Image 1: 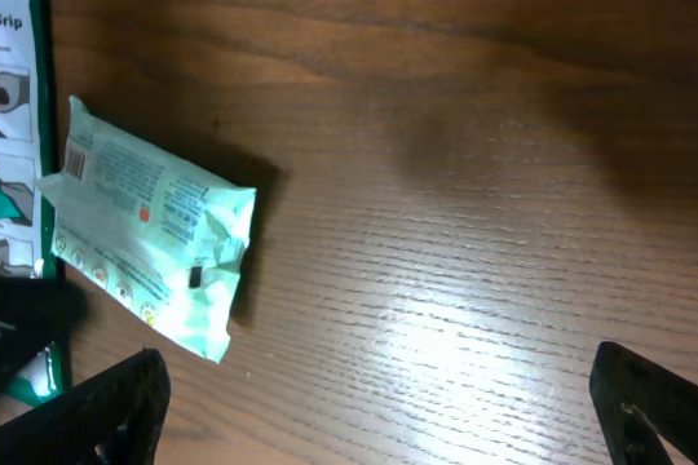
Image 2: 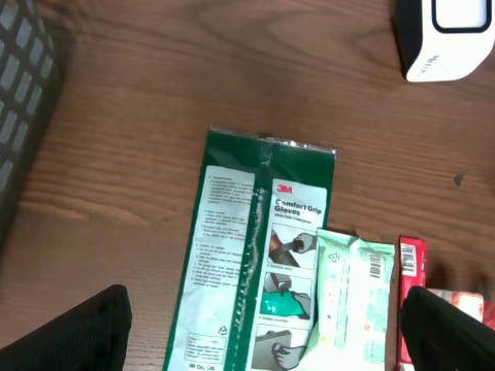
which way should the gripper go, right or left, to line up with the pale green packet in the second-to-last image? left
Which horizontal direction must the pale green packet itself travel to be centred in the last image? left
